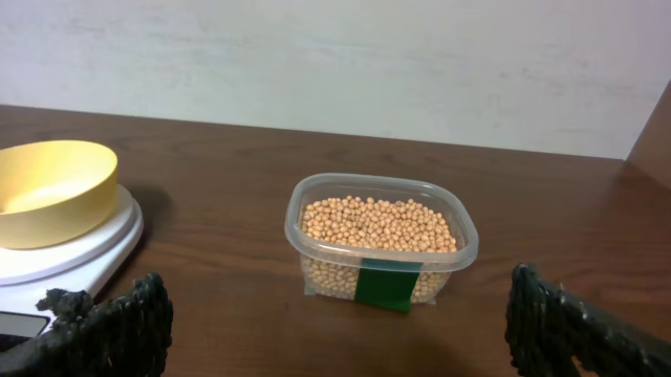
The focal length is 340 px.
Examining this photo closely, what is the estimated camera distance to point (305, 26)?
1.699 ft

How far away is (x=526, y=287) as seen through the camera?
8.3 cm

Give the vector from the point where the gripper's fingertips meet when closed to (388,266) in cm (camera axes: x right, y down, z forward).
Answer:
(4.2, 2.4, 15.7)

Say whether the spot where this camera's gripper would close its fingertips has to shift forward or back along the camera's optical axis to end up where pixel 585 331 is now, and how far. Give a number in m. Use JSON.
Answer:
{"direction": "back", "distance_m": 0.030}

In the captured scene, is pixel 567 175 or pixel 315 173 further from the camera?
pixel 567 175

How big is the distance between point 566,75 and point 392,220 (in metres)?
0.457

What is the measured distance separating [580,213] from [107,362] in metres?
0.540

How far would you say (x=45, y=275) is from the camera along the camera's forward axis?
263 mm

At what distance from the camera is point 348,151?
1.834ft

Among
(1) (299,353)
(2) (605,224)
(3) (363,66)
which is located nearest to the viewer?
(1) (299,353)

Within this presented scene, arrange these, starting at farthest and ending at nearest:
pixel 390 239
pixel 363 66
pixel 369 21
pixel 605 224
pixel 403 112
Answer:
1. pixel 403 112
2. pixel 363 66
3. pixel 369 21
4. pixel 605 224
5. pixel 390 239

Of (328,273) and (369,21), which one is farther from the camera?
(369,21)

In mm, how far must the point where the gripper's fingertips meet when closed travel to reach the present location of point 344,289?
199

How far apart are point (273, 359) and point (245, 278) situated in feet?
0.278

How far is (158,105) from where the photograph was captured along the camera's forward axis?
58.4 cm

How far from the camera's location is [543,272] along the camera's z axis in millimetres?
349

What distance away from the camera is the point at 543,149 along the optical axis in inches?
24.43

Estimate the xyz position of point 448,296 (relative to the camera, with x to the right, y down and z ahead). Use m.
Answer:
(0.107, 0.101, 0.312)

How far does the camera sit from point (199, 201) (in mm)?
408

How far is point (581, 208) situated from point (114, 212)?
0.561 metres

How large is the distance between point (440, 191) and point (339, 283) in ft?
0.452

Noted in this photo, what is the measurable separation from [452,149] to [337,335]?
42.9 cm

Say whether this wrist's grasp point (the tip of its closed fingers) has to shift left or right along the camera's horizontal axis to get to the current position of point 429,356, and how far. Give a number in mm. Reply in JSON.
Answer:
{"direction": "right", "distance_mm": 75}

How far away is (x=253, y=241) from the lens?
35.6 centimetres

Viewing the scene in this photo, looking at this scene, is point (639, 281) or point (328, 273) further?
point (639, 281)

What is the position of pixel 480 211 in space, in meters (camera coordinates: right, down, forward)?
(0.193, 0.031, 0.441)

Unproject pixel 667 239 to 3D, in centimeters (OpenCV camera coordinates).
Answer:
(41.3, 6.5, 41.6)
